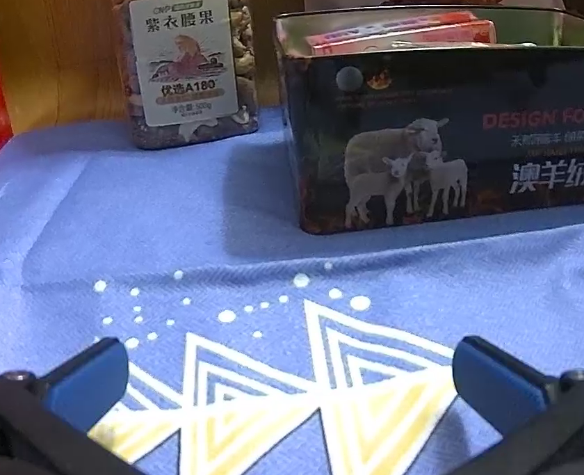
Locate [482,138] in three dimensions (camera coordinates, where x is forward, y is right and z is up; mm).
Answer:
(219, 86, 44)

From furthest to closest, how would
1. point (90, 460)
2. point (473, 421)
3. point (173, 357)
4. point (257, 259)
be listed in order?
1. point (257, 259)
2. point (173, 357)
3. point (473, 421)
4. point (90, 460)

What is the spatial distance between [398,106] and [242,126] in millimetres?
165

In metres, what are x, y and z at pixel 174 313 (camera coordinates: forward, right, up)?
(0.194, -0.045, -0.029)

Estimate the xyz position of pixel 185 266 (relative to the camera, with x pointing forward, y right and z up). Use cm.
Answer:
(21.7, -4.5, -1.3)

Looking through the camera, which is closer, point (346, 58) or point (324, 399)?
point (324, 399)

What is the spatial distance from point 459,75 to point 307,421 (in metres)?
0.150

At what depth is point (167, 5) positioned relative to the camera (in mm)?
293

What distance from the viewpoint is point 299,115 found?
0.211 metres

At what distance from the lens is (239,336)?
0.607ft

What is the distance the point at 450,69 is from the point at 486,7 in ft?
0.484

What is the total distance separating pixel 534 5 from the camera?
30.9cm

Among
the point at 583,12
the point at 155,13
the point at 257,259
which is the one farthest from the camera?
the point at 583,12

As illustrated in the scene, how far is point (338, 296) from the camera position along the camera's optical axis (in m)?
0.198

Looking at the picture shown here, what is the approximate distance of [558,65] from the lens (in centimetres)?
20.3

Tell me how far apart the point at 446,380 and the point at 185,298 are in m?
0.104

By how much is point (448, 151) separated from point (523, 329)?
87 mm

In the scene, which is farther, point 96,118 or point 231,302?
point 96,118

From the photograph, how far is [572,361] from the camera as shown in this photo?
0.161 meters

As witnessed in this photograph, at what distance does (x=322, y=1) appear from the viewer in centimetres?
34.7

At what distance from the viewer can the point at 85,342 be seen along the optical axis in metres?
0.183

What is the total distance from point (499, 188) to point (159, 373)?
6.82 inches

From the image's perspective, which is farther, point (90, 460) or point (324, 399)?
point (324, 399)
